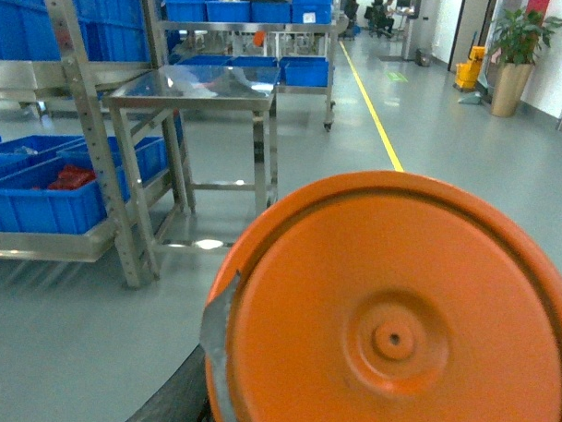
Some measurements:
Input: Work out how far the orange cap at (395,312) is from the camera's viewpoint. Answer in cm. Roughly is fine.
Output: 8 cm.
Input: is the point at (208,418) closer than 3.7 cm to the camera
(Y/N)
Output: N.
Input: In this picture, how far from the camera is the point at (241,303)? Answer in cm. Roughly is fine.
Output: 8 cm.
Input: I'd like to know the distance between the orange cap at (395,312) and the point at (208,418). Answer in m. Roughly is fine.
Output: 0.05 m.
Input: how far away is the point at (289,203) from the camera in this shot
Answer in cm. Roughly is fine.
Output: 8 cm.
